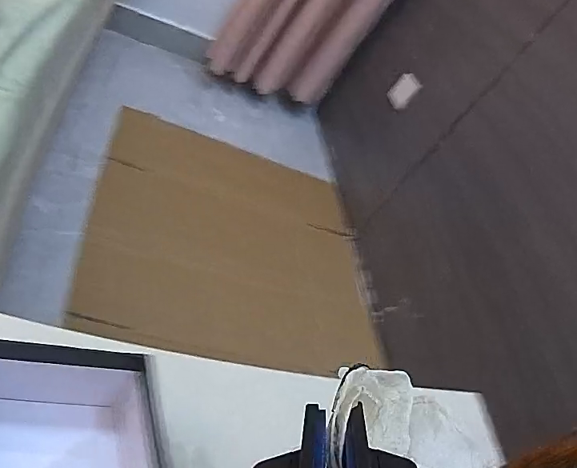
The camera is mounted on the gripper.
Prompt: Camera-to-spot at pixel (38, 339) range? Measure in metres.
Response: 0.258 m

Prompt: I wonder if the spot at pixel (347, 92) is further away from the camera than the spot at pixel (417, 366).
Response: Yes

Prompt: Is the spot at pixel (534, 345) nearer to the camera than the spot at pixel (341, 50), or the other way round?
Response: The spot at pixel (534, 345)

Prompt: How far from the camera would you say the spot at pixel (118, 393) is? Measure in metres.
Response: 0.239 m

